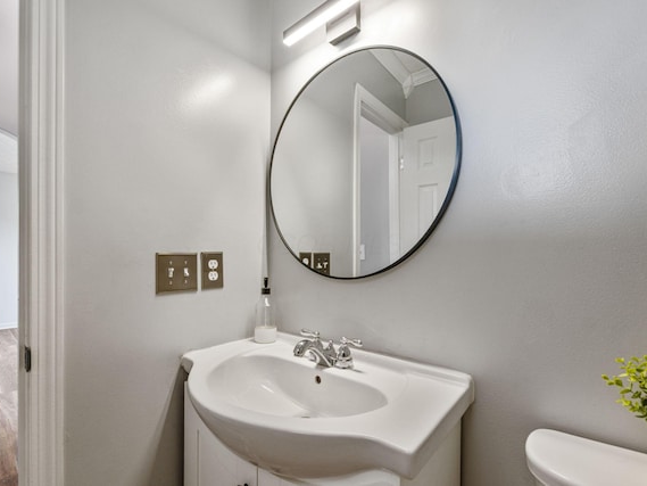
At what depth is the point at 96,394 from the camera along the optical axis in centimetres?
85

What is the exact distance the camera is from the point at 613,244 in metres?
0.61

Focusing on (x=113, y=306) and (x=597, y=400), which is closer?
(x=597, y=400)

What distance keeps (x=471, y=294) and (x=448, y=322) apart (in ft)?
0.33

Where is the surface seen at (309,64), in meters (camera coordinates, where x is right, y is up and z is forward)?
(-0.05, 0.69, 1.18)

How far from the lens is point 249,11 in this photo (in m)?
1.24

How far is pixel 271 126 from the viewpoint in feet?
4.28

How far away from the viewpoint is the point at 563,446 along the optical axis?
0.59 metres

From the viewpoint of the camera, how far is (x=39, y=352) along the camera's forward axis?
76 cm

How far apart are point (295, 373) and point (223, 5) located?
4.43 ft

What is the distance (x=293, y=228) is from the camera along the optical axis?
1191 mm

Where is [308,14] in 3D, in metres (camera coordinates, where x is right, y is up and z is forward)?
(-0.05, 0.83, 1.10)

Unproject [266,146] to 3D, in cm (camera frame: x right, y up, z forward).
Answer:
(-24, 41, 129)

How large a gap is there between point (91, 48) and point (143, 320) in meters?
0.78

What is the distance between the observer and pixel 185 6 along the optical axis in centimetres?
103

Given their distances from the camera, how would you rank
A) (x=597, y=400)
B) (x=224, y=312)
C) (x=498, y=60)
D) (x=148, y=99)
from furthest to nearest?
(x=224, y=312), (x=148, y=99), (x=498, y=60), (x=597, y=400)

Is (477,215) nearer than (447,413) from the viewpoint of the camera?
No

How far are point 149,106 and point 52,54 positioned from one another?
23 centimetres

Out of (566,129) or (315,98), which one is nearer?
(566,129)

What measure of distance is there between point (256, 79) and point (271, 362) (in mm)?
1105

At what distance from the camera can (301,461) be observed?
0.56 meters

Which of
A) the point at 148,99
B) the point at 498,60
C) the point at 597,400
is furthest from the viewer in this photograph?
the point at 148,99

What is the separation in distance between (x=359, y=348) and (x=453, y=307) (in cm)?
34
